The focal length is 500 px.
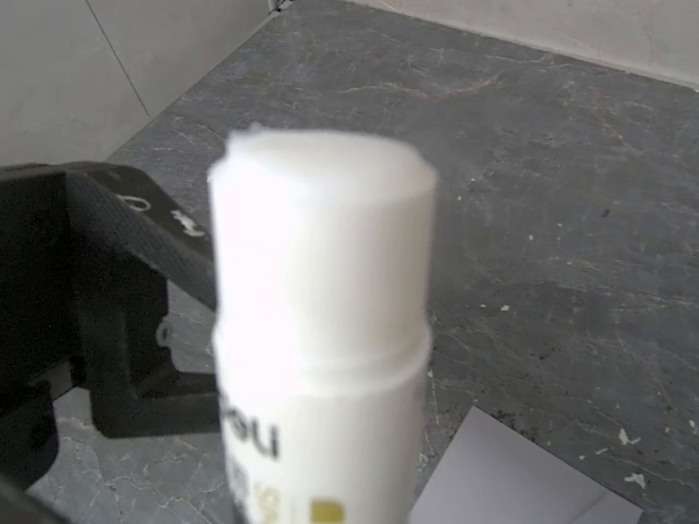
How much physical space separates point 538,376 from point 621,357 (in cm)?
5.8

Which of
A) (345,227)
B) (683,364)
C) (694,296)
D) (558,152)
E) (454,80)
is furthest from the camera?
(454,80)

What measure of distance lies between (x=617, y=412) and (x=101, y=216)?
33.9cm

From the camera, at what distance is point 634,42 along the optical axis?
1.733ft

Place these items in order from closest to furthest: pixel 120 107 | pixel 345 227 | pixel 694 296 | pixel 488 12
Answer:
pixel 345 227
pixel 694 296
pixel 488 12
pixel 120 107

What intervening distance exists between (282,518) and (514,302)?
0.367 meters

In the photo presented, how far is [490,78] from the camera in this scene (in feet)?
1.813

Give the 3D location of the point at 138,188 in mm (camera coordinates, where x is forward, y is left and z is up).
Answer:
(125, 54, 17)

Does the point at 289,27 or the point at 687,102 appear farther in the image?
the point at 289,27

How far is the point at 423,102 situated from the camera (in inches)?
21.62

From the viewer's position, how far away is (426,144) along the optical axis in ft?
1.674

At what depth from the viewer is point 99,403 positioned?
5.25 inches

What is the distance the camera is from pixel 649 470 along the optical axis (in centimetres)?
31.6

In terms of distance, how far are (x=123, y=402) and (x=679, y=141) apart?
0.499 meters

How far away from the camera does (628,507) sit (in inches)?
11.93

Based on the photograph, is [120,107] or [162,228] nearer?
[162,228]

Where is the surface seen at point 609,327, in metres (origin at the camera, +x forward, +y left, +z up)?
(0.371, -0.187, -0.045)

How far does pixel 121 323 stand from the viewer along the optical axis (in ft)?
0.408

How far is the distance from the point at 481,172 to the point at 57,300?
1.354ft

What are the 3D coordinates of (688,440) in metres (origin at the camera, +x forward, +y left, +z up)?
(0.322, -0.210, -0.105)

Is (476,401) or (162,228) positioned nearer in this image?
(162,228)

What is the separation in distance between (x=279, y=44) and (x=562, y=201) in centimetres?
42.6

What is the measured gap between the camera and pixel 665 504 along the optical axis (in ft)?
0.998
